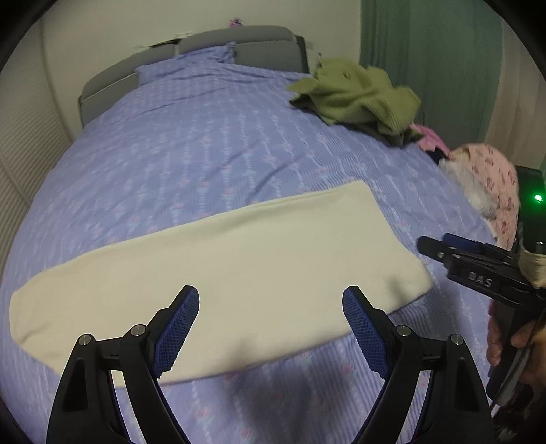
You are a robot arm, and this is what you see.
Query: In this picture, how far from the camera is the green sweater located at x=358, y=93, in mm? Roughly is fine. Don't use digits.
Result: Four hundred ninety-one millimetres.
Query: camera to the cream pants located at x=222, y=273 distance pls
(Unit: mm) Roughly is fine. Don't use digits.
Result: Two hundred eighty-nine millimetres.
Query: Relative to the camera, is the point at x=380, y=159 farther off than the point at x=177, y=257? Answer yes or no.
Result: Yes.
Query: How far do you reckon the cream pants located at x=222, y=273 is from the green sweater located at x=358, y=93, in mm? Roughly is fine. Don't use digits.
Result: Six hundred eighteen millimetres.
Query: What distance is the point at x=285, y=379 from the camera at, in mm? Roughly is fine. Don't use digits.
Result: Two hundred nine millimetres.
